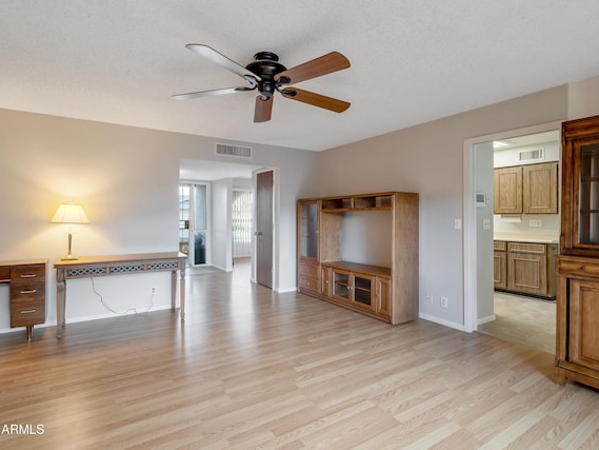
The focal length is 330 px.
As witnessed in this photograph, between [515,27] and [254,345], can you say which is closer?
[515,27]

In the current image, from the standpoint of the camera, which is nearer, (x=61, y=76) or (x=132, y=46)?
(x=132, y=46)

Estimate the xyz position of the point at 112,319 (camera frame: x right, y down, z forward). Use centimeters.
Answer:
(-232, 117, 418)

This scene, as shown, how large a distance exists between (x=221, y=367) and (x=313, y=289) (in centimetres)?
261

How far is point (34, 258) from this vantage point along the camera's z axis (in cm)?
386

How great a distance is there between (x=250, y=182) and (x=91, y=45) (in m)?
6.93

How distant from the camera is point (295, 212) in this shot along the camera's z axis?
5.80 metres

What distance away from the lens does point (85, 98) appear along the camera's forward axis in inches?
132

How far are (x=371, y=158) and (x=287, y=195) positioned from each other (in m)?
1.57

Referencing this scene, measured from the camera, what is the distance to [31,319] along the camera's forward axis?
3452 millimetres

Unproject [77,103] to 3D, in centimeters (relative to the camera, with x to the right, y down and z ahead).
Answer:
(-231, -126, 352)

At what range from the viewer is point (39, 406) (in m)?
2.29

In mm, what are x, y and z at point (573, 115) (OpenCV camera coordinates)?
(2404, -960, 2887)

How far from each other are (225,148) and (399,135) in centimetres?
252

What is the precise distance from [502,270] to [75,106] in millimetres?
6306

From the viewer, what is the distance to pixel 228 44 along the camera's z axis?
229 cm

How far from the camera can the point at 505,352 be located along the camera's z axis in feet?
10.3

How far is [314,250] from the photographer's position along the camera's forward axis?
543 cm

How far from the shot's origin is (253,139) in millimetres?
5096

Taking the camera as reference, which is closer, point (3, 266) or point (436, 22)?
point (436, 22)

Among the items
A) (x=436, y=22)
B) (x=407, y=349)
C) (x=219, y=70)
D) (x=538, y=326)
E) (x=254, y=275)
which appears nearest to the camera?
(x=436, y=22)

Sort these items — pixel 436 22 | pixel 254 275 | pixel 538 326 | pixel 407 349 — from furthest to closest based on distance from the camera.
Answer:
1. pixel 254 275
2. pixel 538 326
3. pixel 407 349
4. pixel 436 22

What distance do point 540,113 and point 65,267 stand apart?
16.3ft
